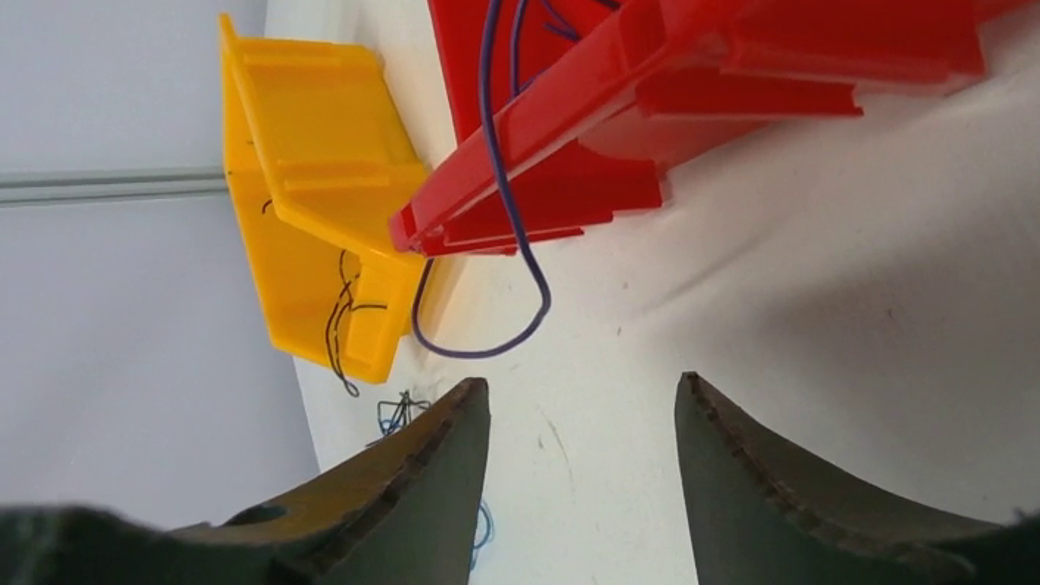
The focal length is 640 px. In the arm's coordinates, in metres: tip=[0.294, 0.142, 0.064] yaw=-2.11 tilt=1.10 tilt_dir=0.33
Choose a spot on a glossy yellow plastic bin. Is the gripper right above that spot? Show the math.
Glossy yellow plastic bin: pixel (324, 171)
Spot straight below the gripper: (738, 347)
Error right in the picture: about -0.205 m
Error up in the picture: about 0.043 m
Picture right, in the arm's axes = (cos(yaw), sin(yaw)) = (cos(-2.11), sin(-2.11)) = (-0.513, -0.858)
Picture up, in the arm's axes = (-sin(yaw), cos(yaw)) = (0.858, -0.513)
Move = error right * picture right + error up * picture up = -0.205 * (-0.513, -0.858) + 0.043 * (0.858, -0.513) = (0.142, 0.154) m
New position = tip + move = (0.294, 0.142) + (0.142, 0.154) = (0.436, 0.296) m
Distance to move = sqrt(0.142^2 + 0.154^2) = 0.209 m
Lined up (within 0.02 m)? 0.209 >= 0.02, so no
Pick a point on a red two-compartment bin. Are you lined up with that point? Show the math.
Red two-compartment bin: pixel (741, 46)
Spot straight below the gripper: (738, 347)
Error right in the picture: about 0.063 m
Error up in the picture: about 0.066 m
Picture right, in the arm's axes = (cos(yaw), sin(yaw)) = (cos(-2.11), sin(-2.11)) = (-0.513, -0.858)
Picture up, in the arm's axes = (-sin(yaw), cos(yaw)) = (0.858, -0.513)
Move = error right * picture right + error up * picture up = 0.063 * (-0.513, -0.858) + 0.066 * (0.858, -0.513) = (0.024, -0.088) m
New position = tip + move = (0.294, 0.142) + (0.024, -0.088) = (0.318, 0.054) m
Distance to move = sqrt(0.024^2 + (-0.088)^2) = 0.091 m
Lined up (within 0.02 m)? 0.091 >= 0.02, so no
